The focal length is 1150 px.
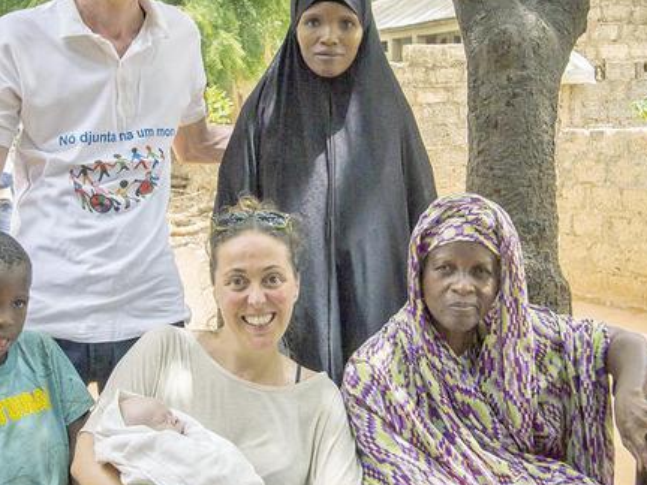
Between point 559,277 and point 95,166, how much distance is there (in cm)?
182

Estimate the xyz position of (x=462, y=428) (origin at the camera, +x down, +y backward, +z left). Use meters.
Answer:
(0.44, -2.72, -0.33)

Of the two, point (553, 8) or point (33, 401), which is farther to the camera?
point (553, 8)

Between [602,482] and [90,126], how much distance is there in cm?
152

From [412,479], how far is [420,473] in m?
0.03

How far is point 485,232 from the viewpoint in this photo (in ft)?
8.83

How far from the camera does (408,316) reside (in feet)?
9.06

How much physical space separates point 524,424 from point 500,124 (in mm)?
1475

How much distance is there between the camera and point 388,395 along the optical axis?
268cm

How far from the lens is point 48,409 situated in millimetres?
2591

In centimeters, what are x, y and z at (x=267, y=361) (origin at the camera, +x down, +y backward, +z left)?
(27, -261, 13)

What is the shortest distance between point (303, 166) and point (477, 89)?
1.13 m

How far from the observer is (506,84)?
3939 millimetres

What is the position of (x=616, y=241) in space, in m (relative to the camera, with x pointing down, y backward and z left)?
(-0.01, -9.59, -2.44)

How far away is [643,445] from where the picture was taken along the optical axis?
103 inches

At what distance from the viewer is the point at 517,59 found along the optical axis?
393 cm

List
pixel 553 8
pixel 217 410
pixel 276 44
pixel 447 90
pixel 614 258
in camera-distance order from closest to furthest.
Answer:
pixel 217 410 < pixel 553 8 < pixel 614 258 < pixel 447 90 < pixel 276 44

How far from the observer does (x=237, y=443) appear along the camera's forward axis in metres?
2.53

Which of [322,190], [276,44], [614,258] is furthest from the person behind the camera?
[276,44]

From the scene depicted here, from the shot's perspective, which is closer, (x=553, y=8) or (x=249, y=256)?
(x=249, y=256)

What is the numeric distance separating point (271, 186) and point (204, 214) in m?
11.0

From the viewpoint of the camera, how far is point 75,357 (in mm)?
2811

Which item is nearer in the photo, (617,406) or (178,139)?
(617,406)
